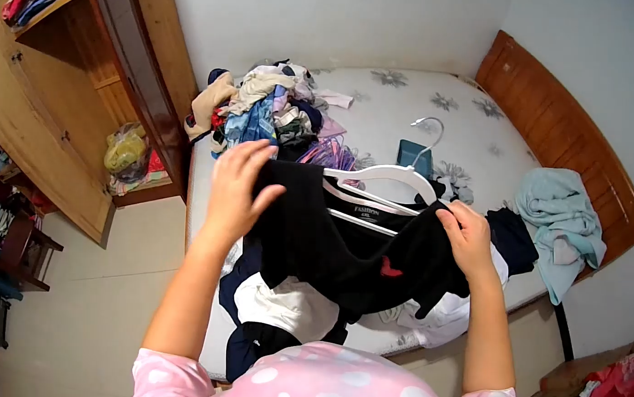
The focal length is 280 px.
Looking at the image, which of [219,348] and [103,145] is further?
[103,145]

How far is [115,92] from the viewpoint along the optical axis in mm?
1576

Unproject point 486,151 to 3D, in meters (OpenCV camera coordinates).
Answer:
(1.082, -0.322, 1.537)

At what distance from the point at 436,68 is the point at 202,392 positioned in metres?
2.481

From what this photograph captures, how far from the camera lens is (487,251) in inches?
13.33

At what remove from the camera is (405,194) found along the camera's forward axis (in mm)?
1283

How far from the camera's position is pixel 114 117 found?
5.338ft

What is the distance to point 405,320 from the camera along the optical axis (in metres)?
0.934

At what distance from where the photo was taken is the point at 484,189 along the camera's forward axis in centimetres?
131.2

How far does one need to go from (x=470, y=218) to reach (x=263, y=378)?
1.117 ft

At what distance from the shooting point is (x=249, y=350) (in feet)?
2.694

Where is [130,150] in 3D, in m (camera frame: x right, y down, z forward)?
(-1.220, -0.352, 1.540)

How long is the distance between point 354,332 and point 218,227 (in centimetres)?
74.9

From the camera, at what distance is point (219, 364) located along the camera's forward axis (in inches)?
31.78

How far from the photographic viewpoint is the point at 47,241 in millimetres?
1580

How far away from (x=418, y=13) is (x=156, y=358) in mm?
2334

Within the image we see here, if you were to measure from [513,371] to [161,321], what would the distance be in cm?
55.3

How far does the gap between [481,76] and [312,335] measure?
234.4cm

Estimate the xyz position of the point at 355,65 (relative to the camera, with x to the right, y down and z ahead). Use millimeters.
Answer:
(296, -993, 1908)
